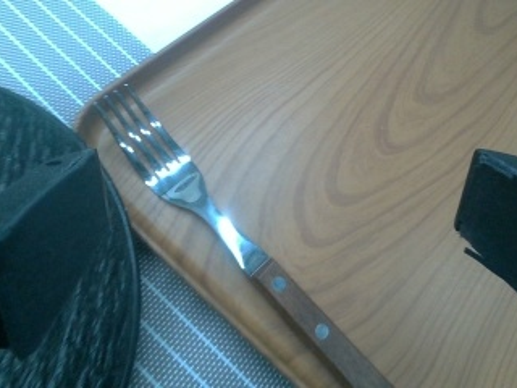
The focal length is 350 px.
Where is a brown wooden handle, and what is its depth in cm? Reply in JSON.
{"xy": [341, 353], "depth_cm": 14.8}
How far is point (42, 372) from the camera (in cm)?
12.3
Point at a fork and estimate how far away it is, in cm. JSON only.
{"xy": [165, 168], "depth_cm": 17.0}
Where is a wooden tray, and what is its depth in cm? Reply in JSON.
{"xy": [330, 101], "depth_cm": 20.3}
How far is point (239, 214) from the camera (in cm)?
17.0
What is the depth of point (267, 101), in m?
0.195
